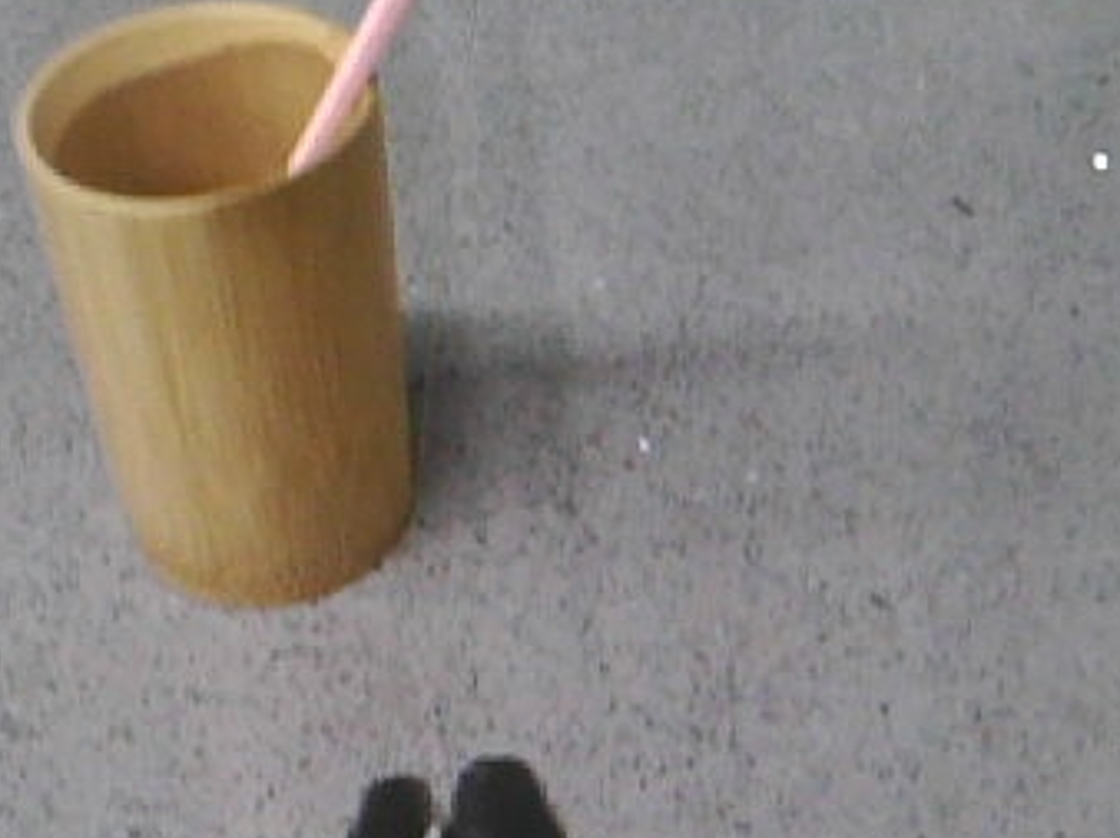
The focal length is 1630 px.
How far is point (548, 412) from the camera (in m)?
0.475
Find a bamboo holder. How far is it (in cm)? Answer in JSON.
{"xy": [226, 286], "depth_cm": 34.6}
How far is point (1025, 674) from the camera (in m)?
0.401
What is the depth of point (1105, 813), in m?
0.372
